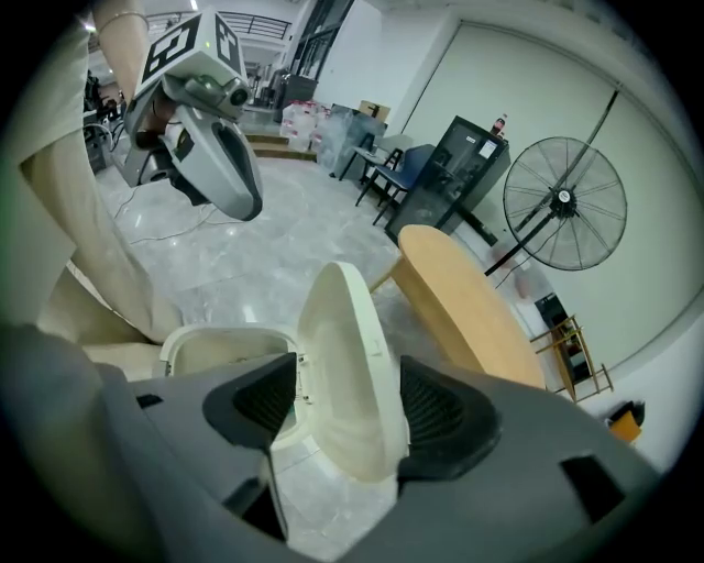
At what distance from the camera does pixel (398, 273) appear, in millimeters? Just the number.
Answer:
582
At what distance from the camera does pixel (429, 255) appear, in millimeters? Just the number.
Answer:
556
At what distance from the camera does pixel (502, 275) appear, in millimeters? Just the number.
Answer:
1077
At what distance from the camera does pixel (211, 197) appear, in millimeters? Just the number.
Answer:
100
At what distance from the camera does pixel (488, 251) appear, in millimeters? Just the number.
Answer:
1178
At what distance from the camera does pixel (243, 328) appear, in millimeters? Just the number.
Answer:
266
